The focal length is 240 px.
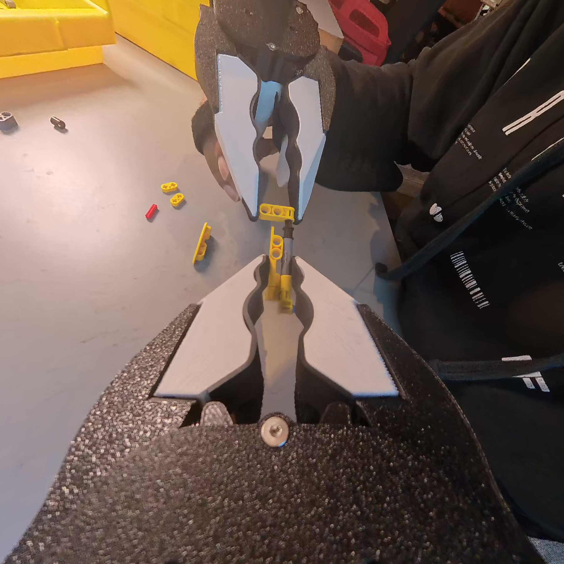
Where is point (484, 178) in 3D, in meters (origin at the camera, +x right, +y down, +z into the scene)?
(0.169, -0.086, 0.197)

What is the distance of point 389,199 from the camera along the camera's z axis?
35.9 centimetres

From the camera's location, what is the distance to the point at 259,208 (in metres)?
0.148

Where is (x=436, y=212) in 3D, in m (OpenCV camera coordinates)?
(0.153, -0.069, 0.236)

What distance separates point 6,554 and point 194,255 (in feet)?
0.570

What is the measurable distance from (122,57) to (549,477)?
0.583 m

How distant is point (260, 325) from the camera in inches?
7.53

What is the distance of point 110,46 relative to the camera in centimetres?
32.5

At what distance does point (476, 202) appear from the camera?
0.647 feet

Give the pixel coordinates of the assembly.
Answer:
(279,274)

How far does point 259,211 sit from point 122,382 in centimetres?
11.4

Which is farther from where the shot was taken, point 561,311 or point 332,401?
point 561,311

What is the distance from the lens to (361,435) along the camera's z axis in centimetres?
5.2

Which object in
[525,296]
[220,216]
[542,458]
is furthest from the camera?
[220,216]

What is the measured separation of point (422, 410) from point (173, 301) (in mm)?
168

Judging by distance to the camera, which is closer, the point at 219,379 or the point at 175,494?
the point at 175,494

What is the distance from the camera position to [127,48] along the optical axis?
0.338 metres

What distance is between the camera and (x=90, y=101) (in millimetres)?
259
